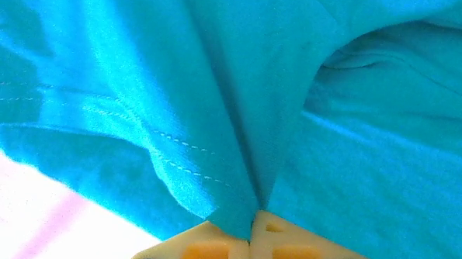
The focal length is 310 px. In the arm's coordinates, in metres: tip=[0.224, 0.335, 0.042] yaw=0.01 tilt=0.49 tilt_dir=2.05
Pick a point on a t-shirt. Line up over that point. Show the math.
T-shirt: at (256, 88)
Spot straight below the gripper: (266, 202)
Error right in the picture: about -0.001 m
Error up in the picture: about 0.044 m
Picture right, in the arm's axes = (cos(yaw), sin(yaw)) = (cos(0.01), sin(0.01)) = (1.000, 0.010)
Picture up, in the arm's axes = (-sin(yaw), cos(yaw)) = (-0.010, 1.000)
Move = error right * picture right + error up * picture up = -0.001 * (1.000, 0.010) + 0.044 * (-0.010, 1.000) = (-0.001, 0.044) m
New position = tip + move = (0.224, 0.335) + (-0.001, 0.044) = (0.223, 0.379) m
Length of the move = sqrt((-0.001)^2 + 0.044^2) = 0.044 m
Lined up before the move (within 0.02 m)? 0.044 >= 0.02, so no
